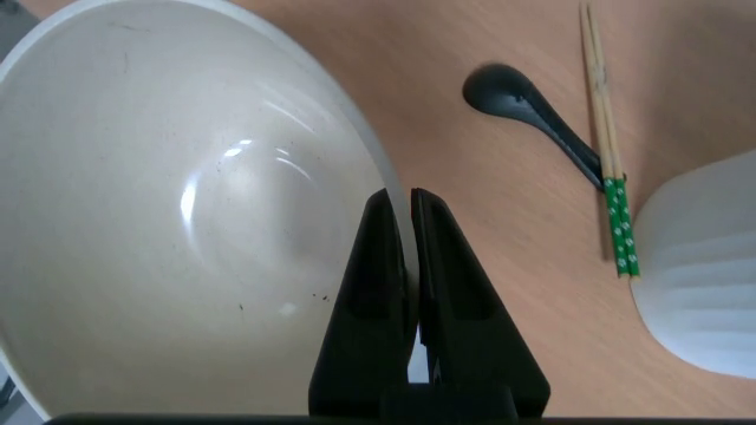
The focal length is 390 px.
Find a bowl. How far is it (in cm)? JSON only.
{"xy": [195, 167], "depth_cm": 16.0}
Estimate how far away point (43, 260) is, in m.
0.137
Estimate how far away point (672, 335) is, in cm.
25.1
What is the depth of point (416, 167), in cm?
28.8
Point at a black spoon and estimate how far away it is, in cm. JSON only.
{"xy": [500, 92], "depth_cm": 27.6}
